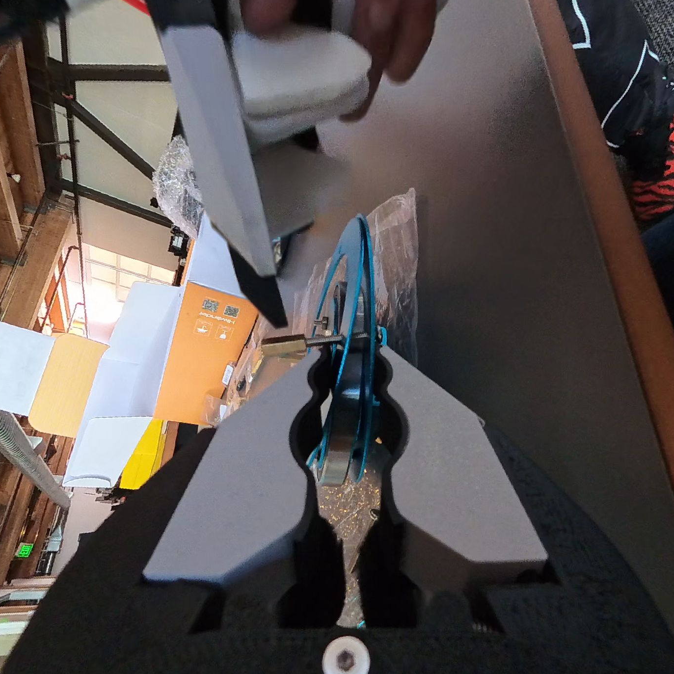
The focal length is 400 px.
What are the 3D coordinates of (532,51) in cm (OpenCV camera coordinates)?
(7.9, -11.2, 17.3)

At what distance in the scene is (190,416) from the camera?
630 millimetres

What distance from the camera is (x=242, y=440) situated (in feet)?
0.293

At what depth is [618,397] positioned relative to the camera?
0.100 metres

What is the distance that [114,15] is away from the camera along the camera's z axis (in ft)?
17.605

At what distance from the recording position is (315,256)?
0.360 m

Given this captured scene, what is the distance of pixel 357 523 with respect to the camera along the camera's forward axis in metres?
0.187

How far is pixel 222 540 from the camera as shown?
0.066 m

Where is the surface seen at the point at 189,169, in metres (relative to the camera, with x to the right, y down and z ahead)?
(-0.226, -0.248, 0.660)

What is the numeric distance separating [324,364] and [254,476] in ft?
0.166

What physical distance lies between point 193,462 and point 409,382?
0.059 m

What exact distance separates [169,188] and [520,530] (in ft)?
2.404

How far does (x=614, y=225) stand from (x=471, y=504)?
0.345 ft

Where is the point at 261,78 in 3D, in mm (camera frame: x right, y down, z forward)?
(-21, -72, 126)

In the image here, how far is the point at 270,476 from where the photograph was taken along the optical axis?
7.9cm

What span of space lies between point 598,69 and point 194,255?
2.305ft

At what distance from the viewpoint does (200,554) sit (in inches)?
2.48
